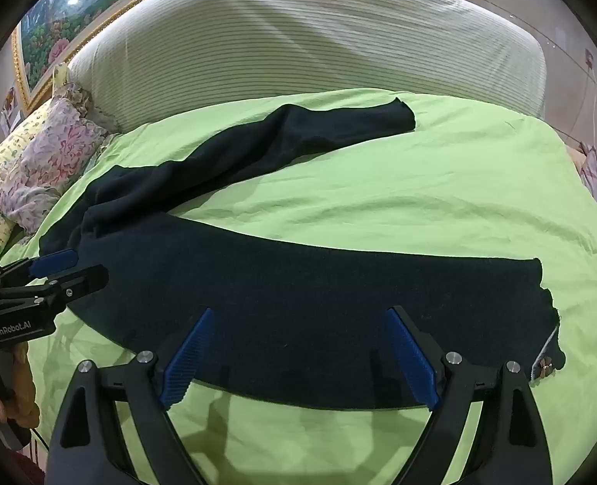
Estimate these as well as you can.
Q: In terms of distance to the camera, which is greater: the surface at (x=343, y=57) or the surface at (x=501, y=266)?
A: I think the surface at (x=343, y=57).
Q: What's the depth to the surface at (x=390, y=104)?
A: 0.36 meters or so.
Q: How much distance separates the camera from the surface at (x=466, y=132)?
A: Roughly 0.32 meters from the viewpoint.
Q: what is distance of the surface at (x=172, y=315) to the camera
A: Looks like 0.19 meters.
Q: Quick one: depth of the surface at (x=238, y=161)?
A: Estimated at 0.31 meters.
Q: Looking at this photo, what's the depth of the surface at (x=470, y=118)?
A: Roughly 0.34 meters from the viewpoint.
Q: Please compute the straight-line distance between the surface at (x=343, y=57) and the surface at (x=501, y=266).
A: Somewhere around 0.50 meters.
